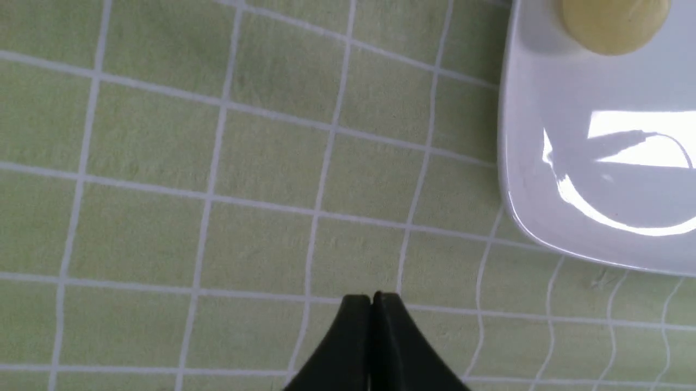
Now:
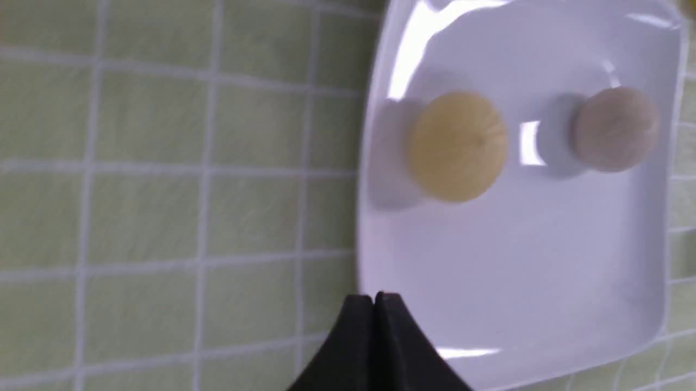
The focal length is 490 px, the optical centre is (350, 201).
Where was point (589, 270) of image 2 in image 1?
out of view
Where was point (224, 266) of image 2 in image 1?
[364, 57]
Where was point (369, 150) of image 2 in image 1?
out of view
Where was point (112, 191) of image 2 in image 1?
out of view
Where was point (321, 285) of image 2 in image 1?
[448, 109]
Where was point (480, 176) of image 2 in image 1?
[645, 18]
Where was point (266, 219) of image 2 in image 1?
[411, 22]
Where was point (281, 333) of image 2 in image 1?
[402, 144]
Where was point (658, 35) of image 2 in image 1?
out of view
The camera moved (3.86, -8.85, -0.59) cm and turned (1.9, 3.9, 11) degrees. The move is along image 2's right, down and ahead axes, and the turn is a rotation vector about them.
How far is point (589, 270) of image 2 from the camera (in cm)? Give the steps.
Same point in image 1: out of view, so can't triangulate
Depth ≈ 33.3 cm
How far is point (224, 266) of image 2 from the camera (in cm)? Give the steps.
Same point in image 1: (364, 57)
Lens distortion: small
Corrected for the turn = (364, 57) rotated by (-1.9, -3.9, -11) degrees = (305, 77)
Disparity in y = 77 - 266 = -189 px
Pixels from centre = 77 - 201 = -124 px
Depth = (focal length · move down - pixels from centre · move ahead) / disparity = (490 · (-8.85) - (-124) · (-0.59)) / (-189) = (-4336.5 - 73.16) / (-189) = -4409.66 / (-189) = 23.3 cm
